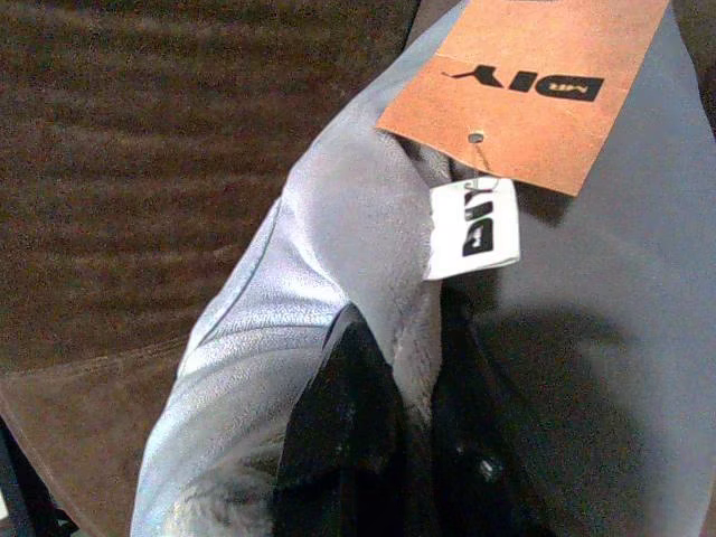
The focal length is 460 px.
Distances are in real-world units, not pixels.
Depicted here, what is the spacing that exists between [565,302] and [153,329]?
0.386 m

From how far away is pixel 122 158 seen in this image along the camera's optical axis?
331mm

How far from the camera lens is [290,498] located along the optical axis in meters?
0.057

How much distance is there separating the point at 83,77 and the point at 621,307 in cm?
34.0

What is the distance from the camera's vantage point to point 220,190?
0.367 metres

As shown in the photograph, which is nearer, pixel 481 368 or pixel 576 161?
pixel 481 368

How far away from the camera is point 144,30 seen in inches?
11.32

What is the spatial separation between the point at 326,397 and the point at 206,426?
2.04 inches

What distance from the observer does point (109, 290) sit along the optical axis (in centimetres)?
37.9

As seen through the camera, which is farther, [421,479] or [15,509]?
[15,509]

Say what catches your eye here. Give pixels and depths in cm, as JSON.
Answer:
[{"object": "paper tag", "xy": [527, 83], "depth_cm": 10.6}]

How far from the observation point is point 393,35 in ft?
1.175

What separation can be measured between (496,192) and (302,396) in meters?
0.050

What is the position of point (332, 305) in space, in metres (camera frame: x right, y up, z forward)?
(-0.007, -0.007, 0.096)

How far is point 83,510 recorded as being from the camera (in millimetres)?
408

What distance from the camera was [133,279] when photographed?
38.0 centimetres

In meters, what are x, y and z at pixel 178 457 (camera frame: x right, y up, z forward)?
(-0.042, -0.042, 0.102)

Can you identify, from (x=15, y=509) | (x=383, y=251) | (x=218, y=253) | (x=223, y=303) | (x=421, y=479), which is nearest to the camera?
(x=421, y=479)
